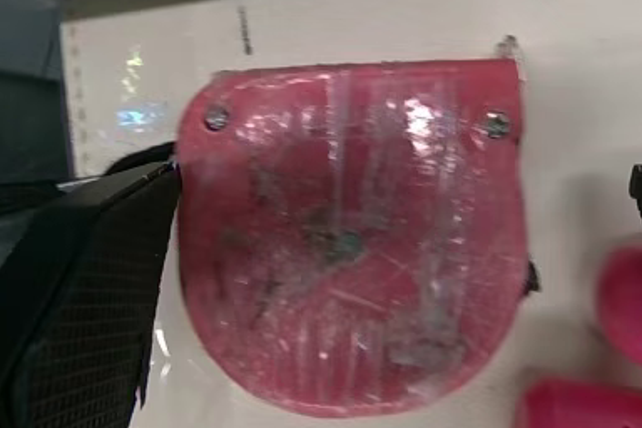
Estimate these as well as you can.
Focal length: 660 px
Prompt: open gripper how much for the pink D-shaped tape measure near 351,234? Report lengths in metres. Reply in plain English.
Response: It measures about 0.052 meters.

